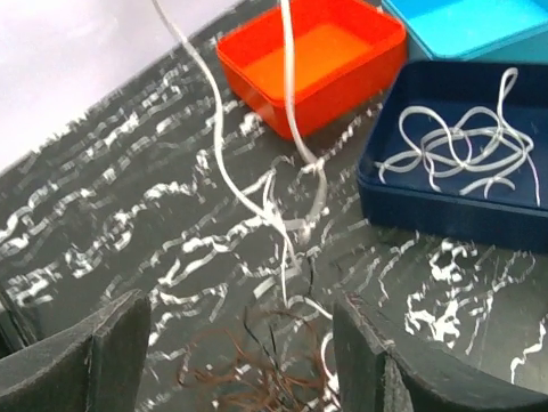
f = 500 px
Check whether the camera can see a dark blue tray. Reply YES or NO.
Answer:
YES.
